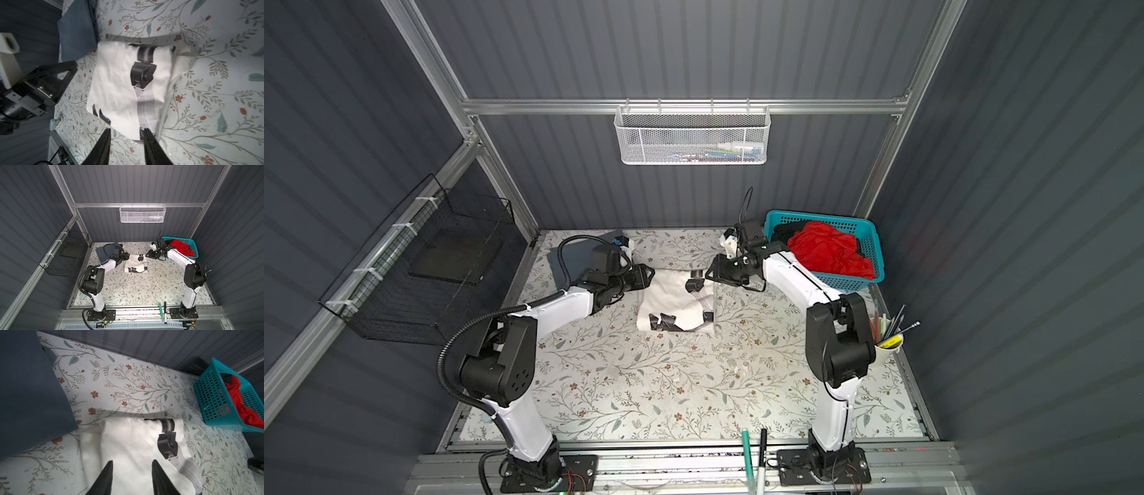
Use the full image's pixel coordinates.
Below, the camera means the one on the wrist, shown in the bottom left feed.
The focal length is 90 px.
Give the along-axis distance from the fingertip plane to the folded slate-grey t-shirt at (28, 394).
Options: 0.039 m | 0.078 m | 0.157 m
0.078 m
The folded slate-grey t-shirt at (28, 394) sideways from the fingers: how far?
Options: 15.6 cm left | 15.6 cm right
15.6 cm left
